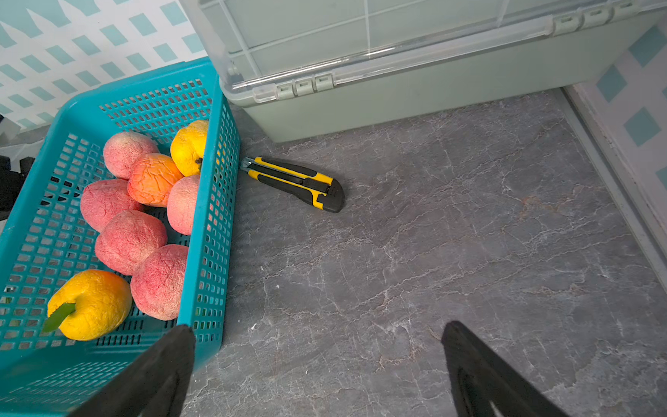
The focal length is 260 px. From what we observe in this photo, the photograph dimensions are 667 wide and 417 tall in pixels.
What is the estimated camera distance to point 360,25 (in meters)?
0.225

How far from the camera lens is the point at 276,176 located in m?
0.340

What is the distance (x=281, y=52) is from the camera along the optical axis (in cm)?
24.0

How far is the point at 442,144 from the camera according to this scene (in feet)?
1.058

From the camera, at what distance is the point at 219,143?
0.287m

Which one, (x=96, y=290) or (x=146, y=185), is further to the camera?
(x=146, y=185)

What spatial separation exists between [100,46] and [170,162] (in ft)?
1.033

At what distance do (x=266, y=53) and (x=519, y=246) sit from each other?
306 mm

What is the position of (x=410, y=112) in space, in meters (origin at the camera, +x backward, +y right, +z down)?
(-0.323, 0.094, -0.112)

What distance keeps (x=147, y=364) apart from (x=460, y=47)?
0.950 ft

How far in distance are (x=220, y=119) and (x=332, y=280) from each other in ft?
0.680

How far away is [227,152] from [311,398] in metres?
0.273

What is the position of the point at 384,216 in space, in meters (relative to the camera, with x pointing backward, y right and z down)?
(-0.304, 0.058, 0.008)

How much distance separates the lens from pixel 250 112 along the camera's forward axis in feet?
0.955

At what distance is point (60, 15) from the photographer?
380mm

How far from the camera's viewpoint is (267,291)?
0.298 m

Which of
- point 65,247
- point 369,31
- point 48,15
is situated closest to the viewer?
point 369,31

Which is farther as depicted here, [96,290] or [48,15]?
[48,15]

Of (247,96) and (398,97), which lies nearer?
(247,96)

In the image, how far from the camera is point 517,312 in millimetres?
251

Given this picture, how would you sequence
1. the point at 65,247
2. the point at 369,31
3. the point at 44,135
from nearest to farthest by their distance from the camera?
the point at 369,31, the point at 65,247, the point at 44,135

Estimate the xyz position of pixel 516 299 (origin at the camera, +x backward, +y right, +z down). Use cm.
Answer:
(-25.4, 17.0, 7.9)

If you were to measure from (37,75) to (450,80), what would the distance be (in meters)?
0.738
